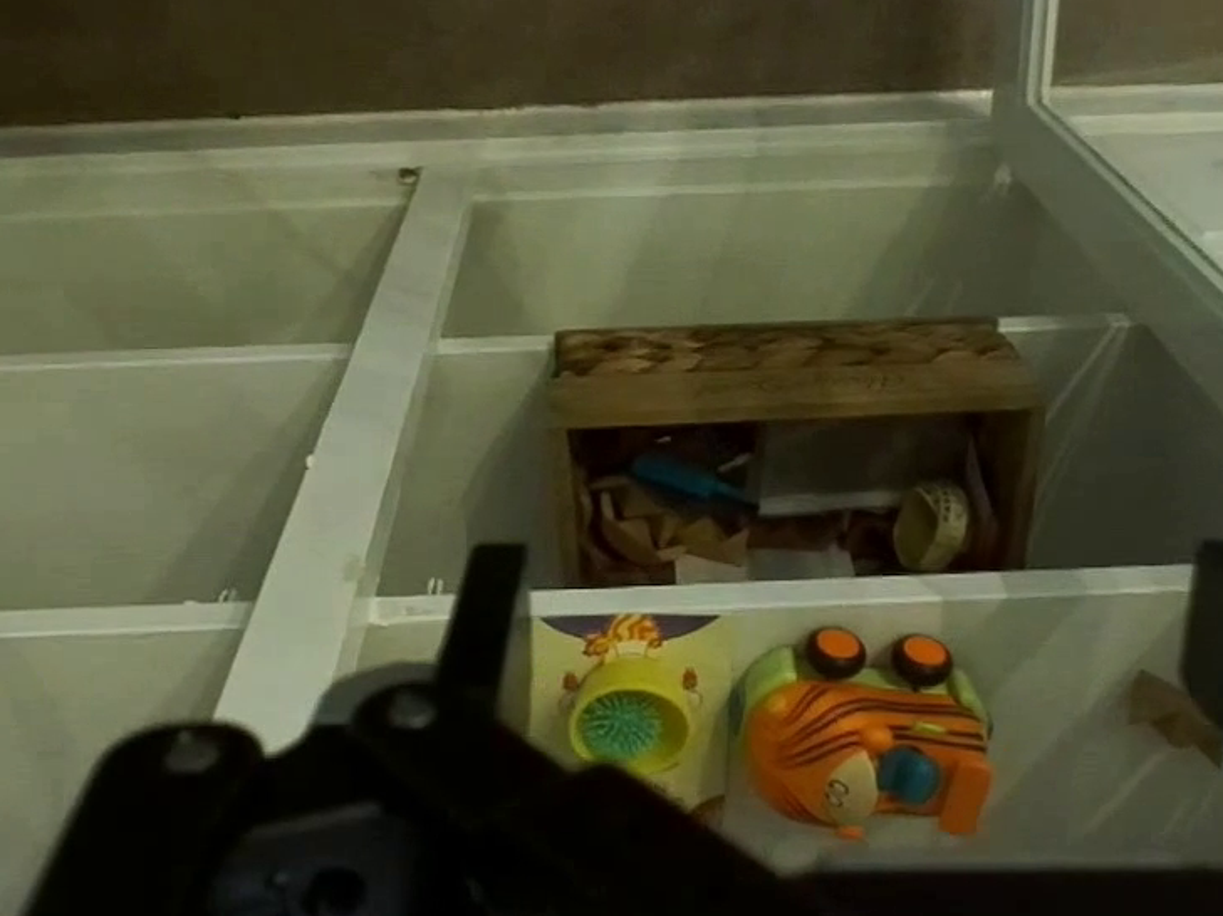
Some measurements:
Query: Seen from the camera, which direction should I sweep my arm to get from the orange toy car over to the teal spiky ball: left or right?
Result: left
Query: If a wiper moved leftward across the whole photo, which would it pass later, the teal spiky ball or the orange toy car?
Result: the teal spiky ball
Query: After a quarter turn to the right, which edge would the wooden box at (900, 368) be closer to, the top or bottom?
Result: bottom
